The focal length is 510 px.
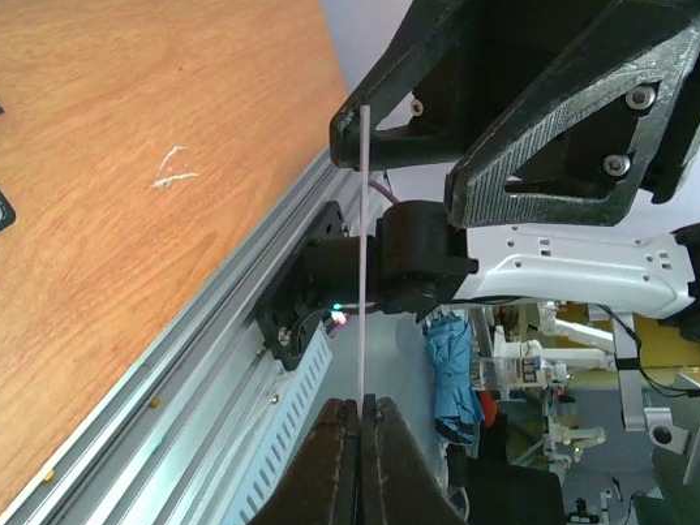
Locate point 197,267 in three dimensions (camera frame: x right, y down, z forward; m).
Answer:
(-0.103, 0.003, 0.347)

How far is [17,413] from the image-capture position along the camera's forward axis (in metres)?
0.225

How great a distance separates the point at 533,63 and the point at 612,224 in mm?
59

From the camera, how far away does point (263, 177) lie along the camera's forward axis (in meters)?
0.440

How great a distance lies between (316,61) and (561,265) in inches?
13.71

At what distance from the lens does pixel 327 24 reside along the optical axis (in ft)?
2.034

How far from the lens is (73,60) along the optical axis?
10.56 inches

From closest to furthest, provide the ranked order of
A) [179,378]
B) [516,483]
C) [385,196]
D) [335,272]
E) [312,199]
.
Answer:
[179,378] < [335,272] < [312,199] < [385,196] < [516,483]

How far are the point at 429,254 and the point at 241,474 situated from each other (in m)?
0.212

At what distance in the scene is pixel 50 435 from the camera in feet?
0.783

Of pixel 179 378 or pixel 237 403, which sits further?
pixel 237 403

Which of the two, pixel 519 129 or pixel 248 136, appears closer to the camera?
pixel 519 129

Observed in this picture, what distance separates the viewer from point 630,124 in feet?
0.467

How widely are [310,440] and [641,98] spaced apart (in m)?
0.128

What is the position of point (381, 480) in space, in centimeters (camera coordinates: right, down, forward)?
(0.4, 2.8, 6.6)

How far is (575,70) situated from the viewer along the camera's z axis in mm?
124

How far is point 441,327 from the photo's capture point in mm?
839

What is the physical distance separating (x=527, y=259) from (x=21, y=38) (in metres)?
0.362

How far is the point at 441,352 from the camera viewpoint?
2.721 feet

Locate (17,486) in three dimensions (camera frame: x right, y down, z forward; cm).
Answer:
(-14.3, 9.6, 22.3)

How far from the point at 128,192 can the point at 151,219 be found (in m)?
0.023

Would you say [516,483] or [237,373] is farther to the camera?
[516,483]

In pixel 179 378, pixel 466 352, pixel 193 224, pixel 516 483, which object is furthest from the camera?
pixel 516 483
